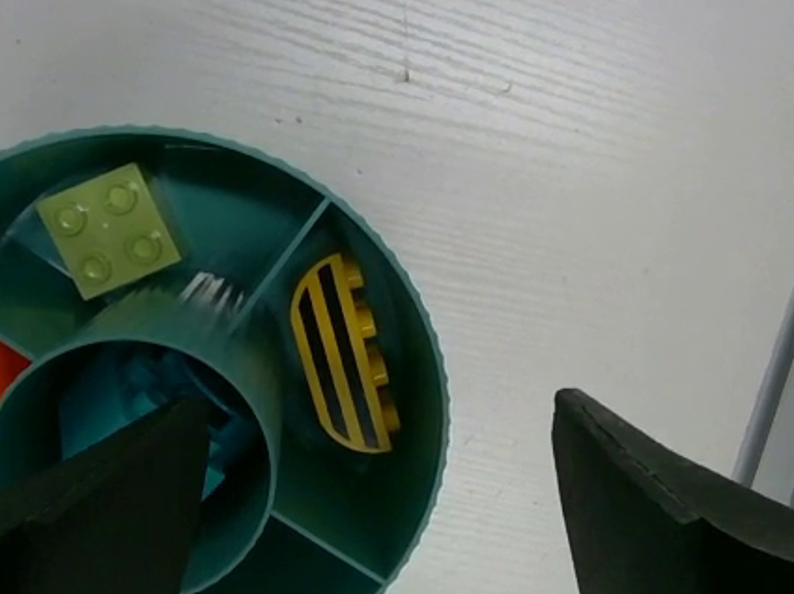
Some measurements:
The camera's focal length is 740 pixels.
camera depth of the pale green lego (centimetres) = 21.6
camera depth of the round teal bowl (centimetres) = 20.3
the pale green lego_width (centimetres) = 3.1
